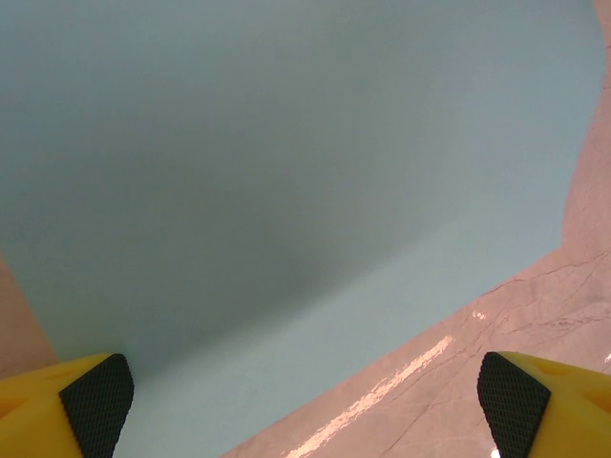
**depth from camera for the surface at (405, 378)
Don't use digits.**
one hundred thirty-eight millimetres

**I need to know if the sheet located at (286, 172) is closer than 70 millimetres to the camera.**
no

**Depth ordering question: the surface at (500, 403) in front of the surface at (331, 337) relative to the camera?**
yes

**what depth is the surface at (81, 135) at
Don't use digits.**
eighty-one millimetres

